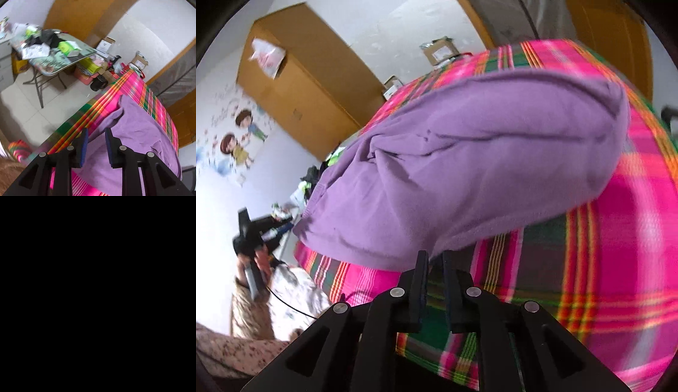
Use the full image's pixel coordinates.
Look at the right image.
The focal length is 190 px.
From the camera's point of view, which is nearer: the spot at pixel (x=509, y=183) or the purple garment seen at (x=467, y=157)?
The spot at pixel (x=509, y=183).
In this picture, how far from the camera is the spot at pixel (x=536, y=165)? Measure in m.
0.146 metres.
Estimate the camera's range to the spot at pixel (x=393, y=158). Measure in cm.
27.3 centimetres.
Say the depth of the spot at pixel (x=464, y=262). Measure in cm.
15.1 centimetres.
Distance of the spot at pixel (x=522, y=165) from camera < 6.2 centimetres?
No.
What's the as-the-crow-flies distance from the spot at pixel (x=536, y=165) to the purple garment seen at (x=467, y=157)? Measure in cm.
7.6 centimetres.
